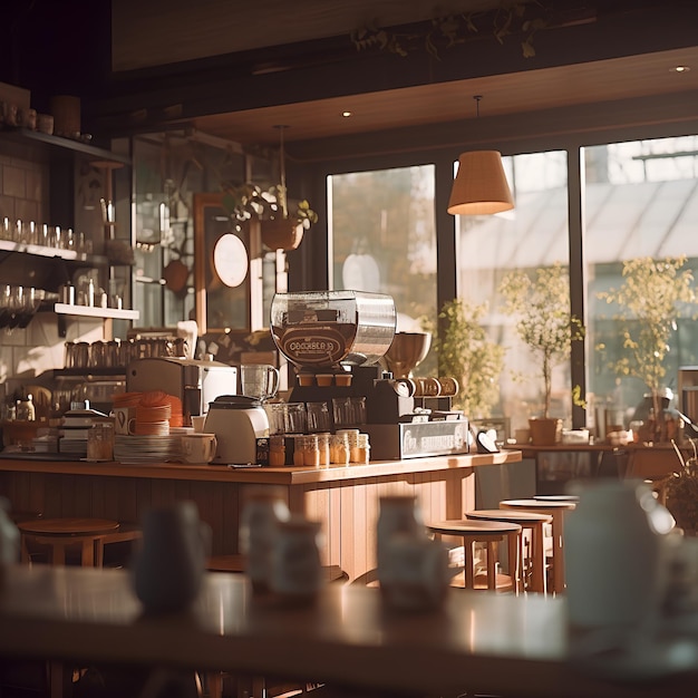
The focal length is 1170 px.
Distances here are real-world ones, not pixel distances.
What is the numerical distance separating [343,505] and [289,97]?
3399 mm

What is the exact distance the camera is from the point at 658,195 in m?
7.50

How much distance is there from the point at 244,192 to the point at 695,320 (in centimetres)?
306

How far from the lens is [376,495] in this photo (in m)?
4.80

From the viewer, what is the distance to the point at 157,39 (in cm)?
738

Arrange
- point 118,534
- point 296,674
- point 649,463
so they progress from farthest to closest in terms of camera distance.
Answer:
point 649,463, point 118,534, point 296,674

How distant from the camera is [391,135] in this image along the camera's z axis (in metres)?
8.12

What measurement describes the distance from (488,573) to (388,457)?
0.75 m

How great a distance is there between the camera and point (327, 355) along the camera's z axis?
5039mm

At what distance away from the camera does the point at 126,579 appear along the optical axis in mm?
2096

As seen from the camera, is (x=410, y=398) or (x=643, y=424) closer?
(x=410, y=398)

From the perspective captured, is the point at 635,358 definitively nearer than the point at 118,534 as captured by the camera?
No

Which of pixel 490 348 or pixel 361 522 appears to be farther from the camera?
pixel 490 348

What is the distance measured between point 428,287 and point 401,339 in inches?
97.5

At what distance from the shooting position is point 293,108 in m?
7.40

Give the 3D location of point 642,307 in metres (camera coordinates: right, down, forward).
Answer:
(1.82, -0.26, 7.27)

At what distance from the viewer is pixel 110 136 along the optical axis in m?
7.71

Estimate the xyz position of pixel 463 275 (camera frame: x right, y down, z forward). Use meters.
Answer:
(0.79, -0.50, 8.06)

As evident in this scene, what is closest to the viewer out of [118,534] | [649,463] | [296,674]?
[296,674]

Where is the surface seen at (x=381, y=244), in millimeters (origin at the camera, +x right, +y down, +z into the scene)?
(235, -745, 8367)

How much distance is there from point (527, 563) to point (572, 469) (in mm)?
1797

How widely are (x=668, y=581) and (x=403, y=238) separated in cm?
673

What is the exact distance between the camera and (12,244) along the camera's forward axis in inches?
255
